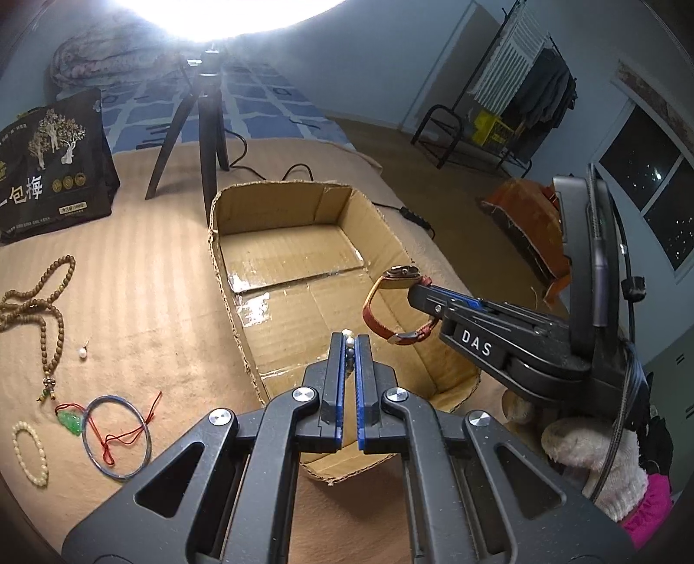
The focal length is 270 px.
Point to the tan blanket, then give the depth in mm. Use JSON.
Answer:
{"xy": [143, 277], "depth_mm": 208}

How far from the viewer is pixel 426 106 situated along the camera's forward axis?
1.75m

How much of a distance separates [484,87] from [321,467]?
2001mm

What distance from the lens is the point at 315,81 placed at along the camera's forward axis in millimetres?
1328

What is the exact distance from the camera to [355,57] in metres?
1.26

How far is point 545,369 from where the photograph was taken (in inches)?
3.09

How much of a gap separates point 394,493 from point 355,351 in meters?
0.17

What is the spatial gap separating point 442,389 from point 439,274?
17.8 cm

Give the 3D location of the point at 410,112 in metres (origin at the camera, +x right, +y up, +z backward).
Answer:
(0.488, 1.251, -1.768)

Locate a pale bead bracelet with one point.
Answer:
(30, 451)

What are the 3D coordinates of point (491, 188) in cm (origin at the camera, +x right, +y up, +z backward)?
(114.2, 67.7, -183.3)

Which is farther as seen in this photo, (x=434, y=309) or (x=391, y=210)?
(x=391, y=210)

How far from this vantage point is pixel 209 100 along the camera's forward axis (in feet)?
0.66

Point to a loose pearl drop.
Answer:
(82, 354)

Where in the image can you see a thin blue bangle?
(116,436)

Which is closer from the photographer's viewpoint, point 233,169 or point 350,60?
point 233,169

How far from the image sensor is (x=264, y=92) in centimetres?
67.7

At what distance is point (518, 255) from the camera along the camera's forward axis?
1.29m

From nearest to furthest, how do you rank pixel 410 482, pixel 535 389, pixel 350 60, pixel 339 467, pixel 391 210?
pixel 410 482
pixel 535 389
pixel 339 467
pixel 391 210
pixel 350 60

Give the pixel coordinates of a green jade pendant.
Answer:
(70, 422)

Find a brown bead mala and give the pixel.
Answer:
[41,299]

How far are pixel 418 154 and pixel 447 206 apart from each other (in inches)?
22.82

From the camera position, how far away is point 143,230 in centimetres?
23.8
